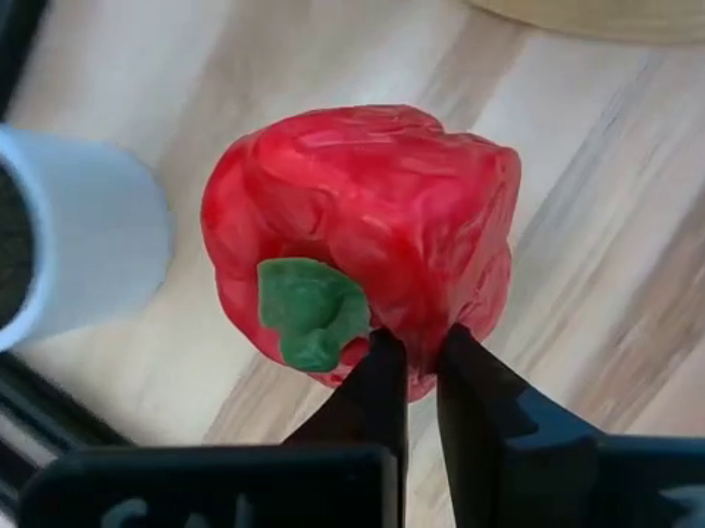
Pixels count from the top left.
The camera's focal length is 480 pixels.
farther target (point (616, 135), the red pepper at (363, 235)):
point (616, 135)
measured distance the red pepper at (363, 235) to point (282, 231) (metres):
0.022
point (589, 115) range from camera (metres):
0.197
point (660, 71) distance from lens (metres):
0.189
point (633, 417) distance from lens (metres):
0.205
point (282, 231) depth (from camera) (metres):
0.111
farther from viewpoint point (298, 238) vs point (481, 34):
point (481, 34)
measured distance point (481, 34) to point (633, 417) (metres):
0.182
